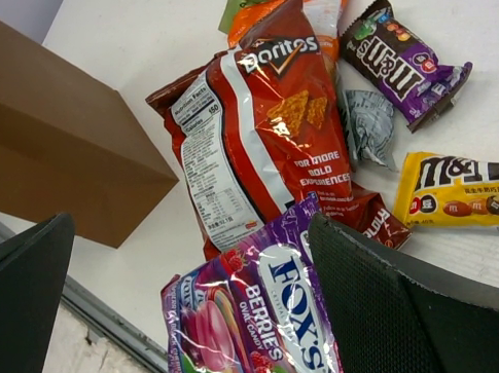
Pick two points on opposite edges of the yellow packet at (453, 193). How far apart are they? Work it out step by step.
Actual span: about 4.4 cm
Edge pixels: (453, 156), (453, 225)
Span in the image = 225 - 156 = 69 px
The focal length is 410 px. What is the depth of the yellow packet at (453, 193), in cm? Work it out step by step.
Distance from the camera = focal length * actual span / span in the image = 410 * 4.4 / 69 = 26.1 cm
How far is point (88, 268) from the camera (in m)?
0.488
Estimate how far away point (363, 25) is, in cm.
34.9
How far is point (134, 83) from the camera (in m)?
0.564
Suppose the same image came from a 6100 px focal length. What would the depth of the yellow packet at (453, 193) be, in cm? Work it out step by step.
Distance from the camera = focal length * actual span / span in the image = 6100 * 4.4 / 69 = 389.0 cm
